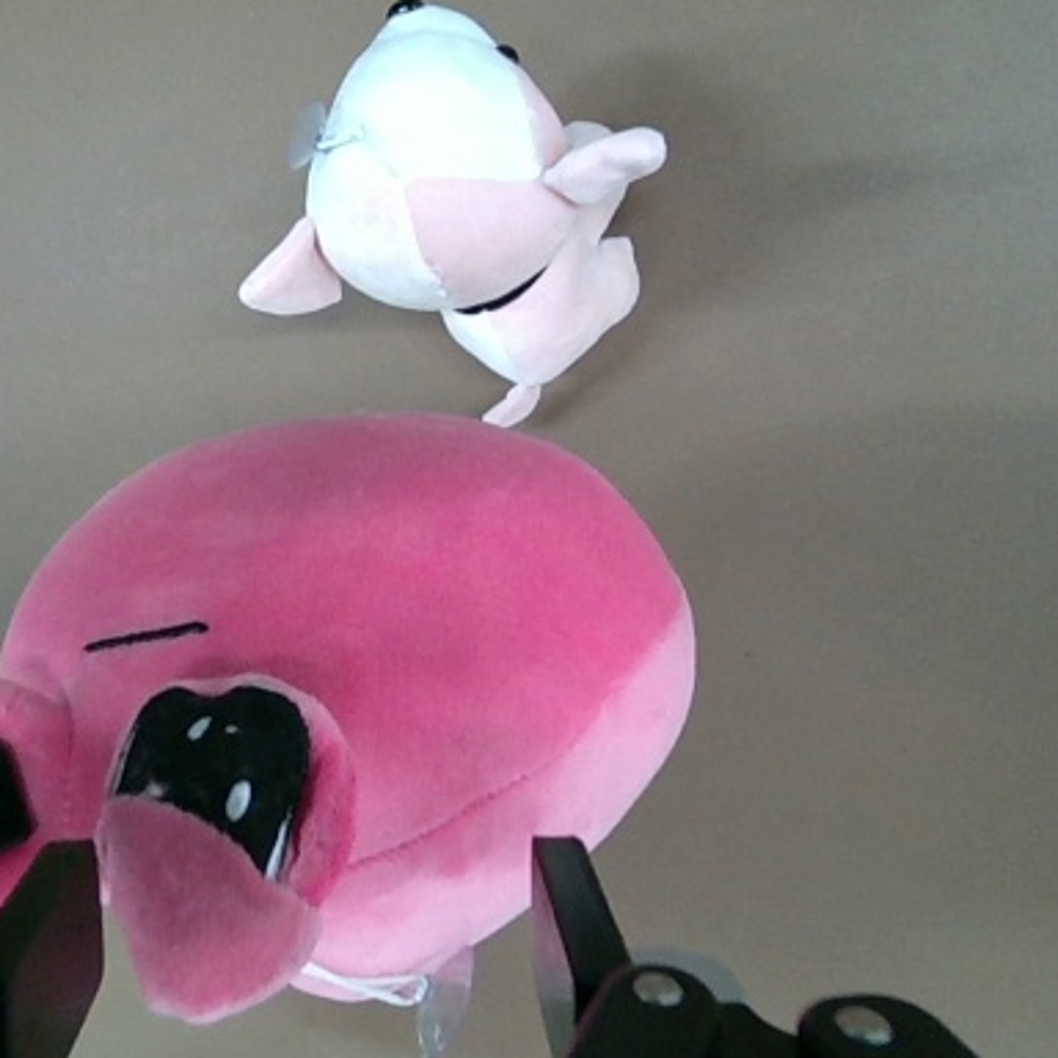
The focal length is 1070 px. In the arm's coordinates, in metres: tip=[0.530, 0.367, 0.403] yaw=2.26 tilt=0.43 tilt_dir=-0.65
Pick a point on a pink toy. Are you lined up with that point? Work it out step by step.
Pink toy: pixel (332, 659)
Spot straight below the gripper: (427, 752)
Error right in the picture ≈ -0.020 m
Error up in the picture ≈ 0.017 m
Picture right, in the arm's axes = (cos(yaw), sin(yaw)) = (cos(2.26), sin(2.26)) = (-0.636, 0.772)
Picture up, in the arm's axes = (-sin(yaw), cos(yaw)) = (-0.772, -0.636)
Move = error right · picture right + error up · picture up = -0.020 · (-0.636, 0.772) + 0.017 · (-0.772, -0.636) = (0.000, -0.026) m
New position = tip + move = (0.530, 0.367) + (0.000, -0.026) = (0.530, 0.341) m
Length of the move = √(0.000² + (-0.026)²) = 0.026 m
Lined up (within 0.02 m)? 0.026 ≥ 0.02, so no
